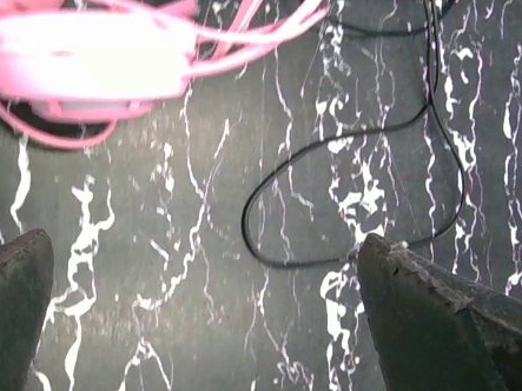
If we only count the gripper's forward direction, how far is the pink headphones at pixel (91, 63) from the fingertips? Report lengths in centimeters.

About 9.7 cm

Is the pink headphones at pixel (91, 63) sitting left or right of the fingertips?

Left

